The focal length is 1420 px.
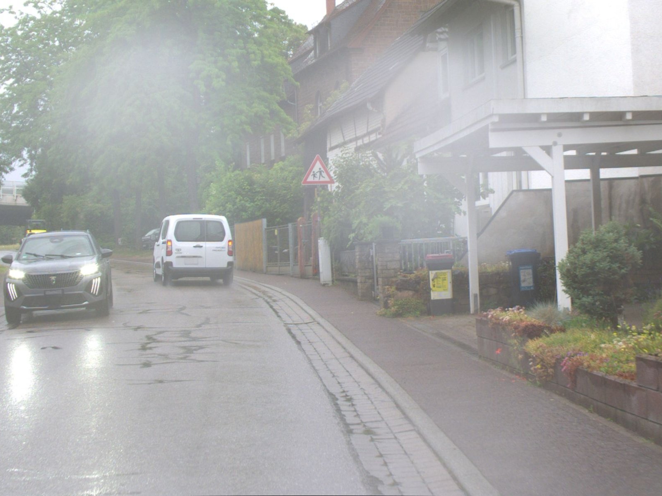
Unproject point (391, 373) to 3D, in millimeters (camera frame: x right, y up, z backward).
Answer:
(605, -1247, -14258)

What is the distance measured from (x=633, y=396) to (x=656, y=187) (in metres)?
13.4

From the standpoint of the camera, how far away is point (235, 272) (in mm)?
34878

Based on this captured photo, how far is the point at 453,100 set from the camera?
34.1m

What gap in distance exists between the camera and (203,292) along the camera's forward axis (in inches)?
1206

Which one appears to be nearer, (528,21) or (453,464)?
(453,464)

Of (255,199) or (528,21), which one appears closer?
(528,21)

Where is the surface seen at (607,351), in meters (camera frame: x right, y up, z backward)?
(2.37, -0.89, -12.20)

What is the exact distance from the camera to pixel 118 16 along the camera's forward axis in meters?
69.2

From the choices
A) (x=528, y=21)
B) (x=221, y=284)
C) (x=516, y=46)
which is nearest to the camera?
(x=528, y=21)

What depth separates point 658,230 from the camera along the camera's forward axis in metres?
22.2

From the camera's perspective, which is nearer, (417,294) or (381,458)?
(381,458)

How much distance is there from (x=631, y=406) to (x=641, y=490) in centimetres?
217

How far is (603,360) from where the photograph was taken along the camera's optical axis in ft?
36.5

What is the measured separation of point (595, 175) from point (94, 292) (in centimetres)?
932

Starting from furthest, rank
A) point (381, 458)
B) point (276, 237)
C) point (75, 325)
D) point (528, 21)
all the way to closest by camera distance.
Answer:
point (276, 237) > point (528, 21) > point (75, 325) > point (381, 458)

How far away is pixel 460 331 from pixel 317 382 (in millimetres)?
5367

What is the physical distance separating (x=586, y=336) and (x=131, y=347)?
6919 millimetres

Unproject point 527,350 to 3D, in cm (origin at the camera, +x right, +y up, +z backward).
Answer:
(178, -92, -1289)

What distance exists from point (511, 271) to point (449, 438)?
12.7 m

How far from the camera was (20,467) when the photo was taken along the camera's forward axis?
893cm

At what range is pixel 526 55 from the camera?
2780 cm

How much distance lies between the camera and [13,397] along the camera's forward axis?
12832mm
